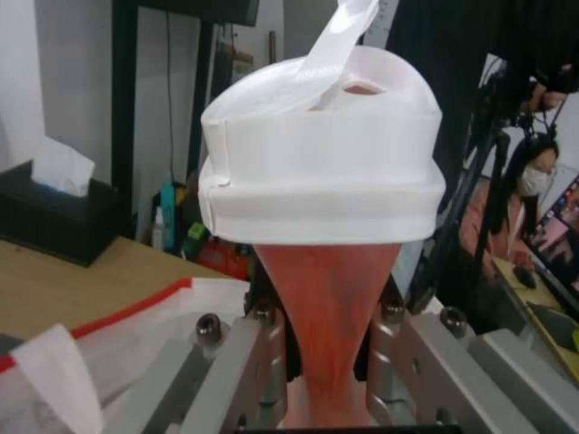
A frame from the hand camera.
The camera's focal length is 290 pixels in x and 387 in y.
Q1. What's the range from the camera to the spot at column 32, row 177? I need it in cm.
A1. About 62.2 cm.

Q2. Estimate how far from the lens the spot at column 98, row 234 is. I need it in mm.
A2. Estimated at 638 mm.

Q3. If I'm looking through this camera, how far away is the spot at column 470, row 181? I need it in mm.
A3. I'd estimate 920 mm.

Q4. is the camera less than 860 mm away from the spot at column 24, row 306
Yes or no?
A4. yes

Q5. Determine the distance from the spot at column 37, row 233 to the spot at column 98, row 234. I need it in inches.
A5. About 4.3 in.

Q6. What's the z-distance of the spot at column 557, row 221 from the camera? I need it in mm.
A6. 1211 mm or so.

